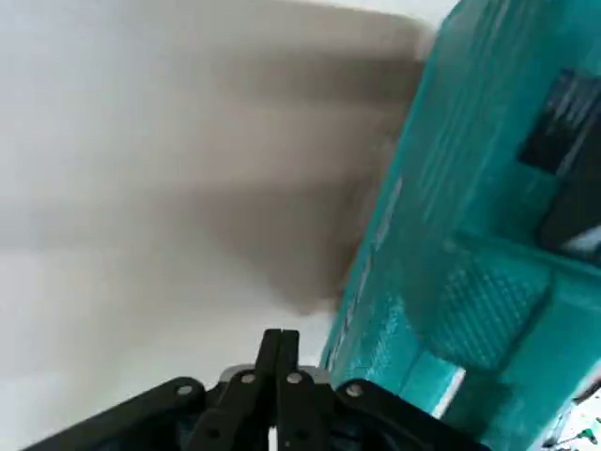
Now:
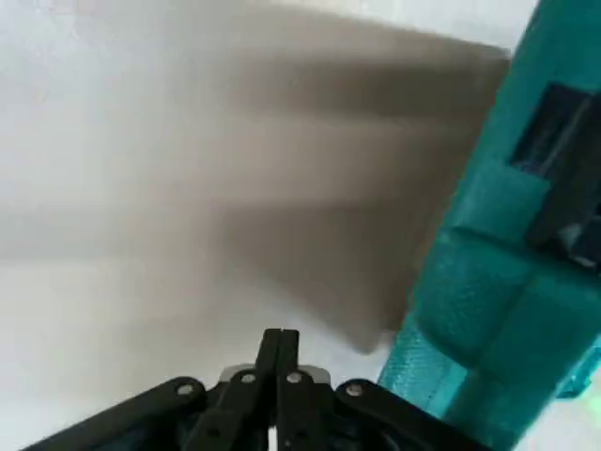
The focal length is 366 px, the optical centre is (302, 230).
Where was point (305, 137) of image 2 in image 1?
[219, 103]
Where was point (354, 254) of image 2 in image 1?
[281, 219]
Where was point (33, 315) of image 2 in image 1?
out of view
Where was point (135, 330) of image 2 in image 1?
[66, 302]
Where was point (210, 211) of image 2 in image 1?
[130, 180]
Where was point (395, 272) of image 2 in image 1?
[325, 237]
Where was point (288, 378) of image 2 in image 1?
on the gripper
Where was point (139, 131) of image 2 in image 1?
[44, 97]
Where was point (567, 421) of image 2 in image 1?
hidden
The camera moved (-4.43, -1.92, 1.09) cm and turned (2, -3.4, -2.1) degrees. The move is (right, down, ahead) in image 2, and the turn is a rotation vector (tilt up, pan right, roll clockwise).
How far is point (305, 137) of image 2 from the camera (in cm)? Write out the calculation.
Match in image 1: (219, 103)
Lens distortion: small
Corrected for the turn = (219, 103) rotated by (-2, 3.4, 2.1) degrees = (247, 116)
Disparity in x = 247 - 305 = -58 px
Pixels from centre = 247 - 302 = -55 px
Depth = (focal length × move right - pixels from centre × move ahead) / disparity = (366 × (-4.43) - (-55) × 1.09) / (-58) = (-1621.38 - (-59.95)) / (-58) = -1561.43 / (-58) = 26.9 cm
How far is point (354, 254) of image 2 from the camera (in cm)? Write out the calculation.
Match in image 1: (281, 219)
Lens distortion: small
Corrected for the turn = (281, 219) rotated by (-2, 3.4, 2.1) degrees = (303, 231)
Disparity in x = 303 - 354 = -51 px
Pixels from centre = 303 - 302 = 1 px
Depth = (focal length × move right - pixels from centre × move ahead) / disparity = (366 × (-4.43) - 1 × 1.09) / (-51) = (-1621.38 - 1.09) / (-51) = -1622.47 / (-51) = 31.8 cm
